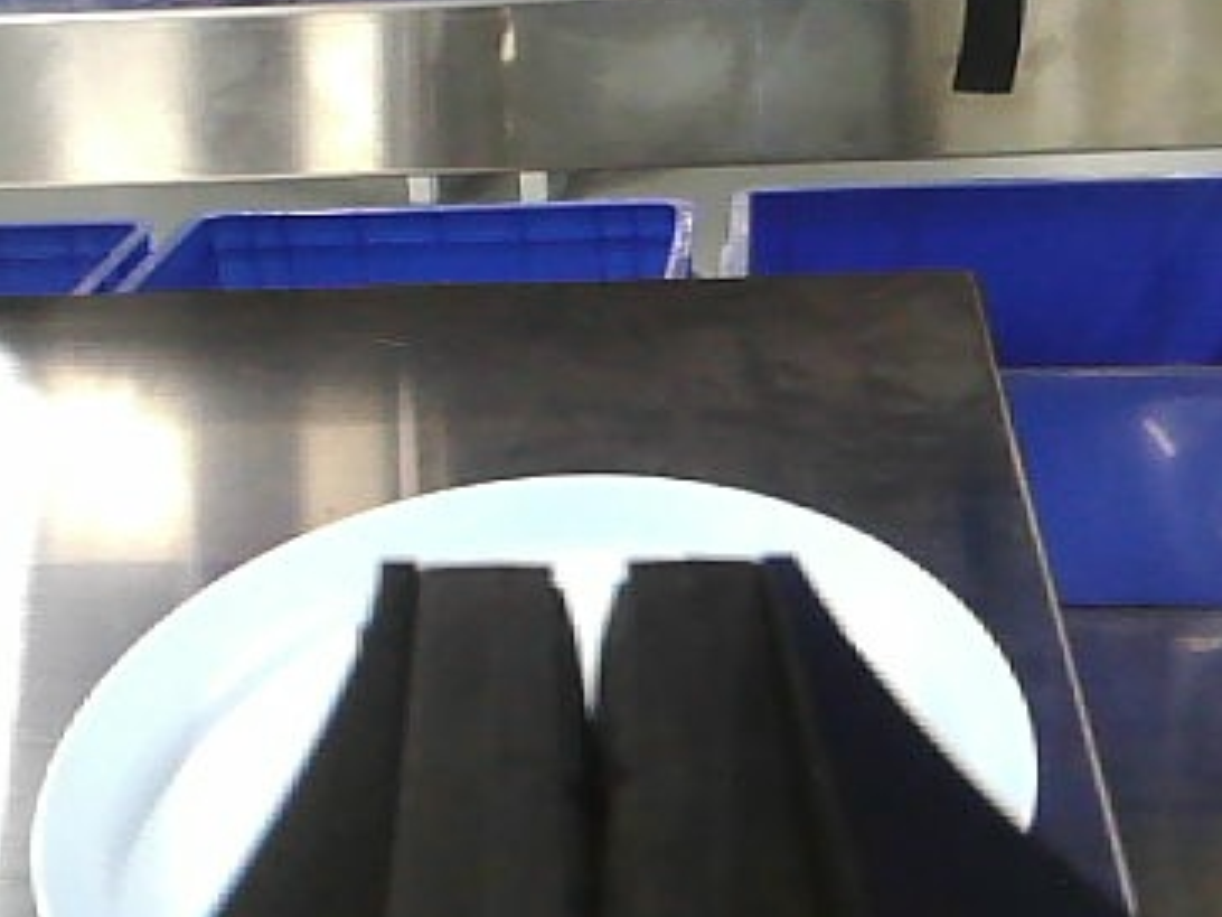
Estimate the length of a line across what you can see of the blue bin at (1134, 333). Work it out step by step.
Actual size ≈ 29.3 cm
Endpoints: (1134, 179), (1134, 602)
Size in pixels = 602 - 179 = 423 px
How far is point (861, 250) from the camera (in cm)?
119.3
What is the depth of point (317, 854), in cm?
8.5
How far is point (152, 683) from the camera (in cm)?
34.8
